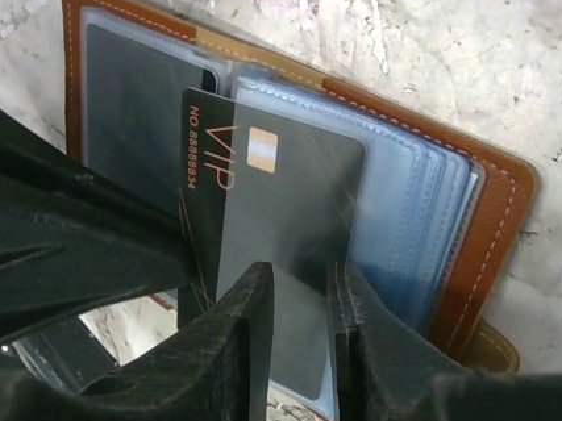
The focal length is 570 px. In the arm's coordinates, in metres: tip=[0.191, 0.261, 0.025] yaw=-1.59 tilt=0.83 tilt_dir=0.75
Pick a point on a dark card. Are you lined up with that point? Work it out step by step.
Dark card: pixel (294, 184)
Going straight down, the gripper lands at: (316, 265)
Offset right in the image ~ -0.005 m
Offset up in the image ~ 0.022 m
Image right, in the arm's axes = (cos(yaw), sin(yaw)) = (cos(-1.59), sin(-1.59)) = (-0.019, -1.000)
Image up, in the arm's axes = (-sin(yaw), cos(yaw)) = (1.000, -0.019)
Move = offset right * image right + offset up * image up = -0.005 * (-0.019, -1.000) + 0.022 * (1.000, -0.019) = (0.022, 0.005) m
Goal = tip + move = (0.191, 0.261) + (0.022, 0.005) = (0.213, 0.266) m
Distance to move = sqrt(0.022**2 + 0.005**2) = 0.023 m
Lined up (within 0.02 m)? 0.023 >= 0.02, so no
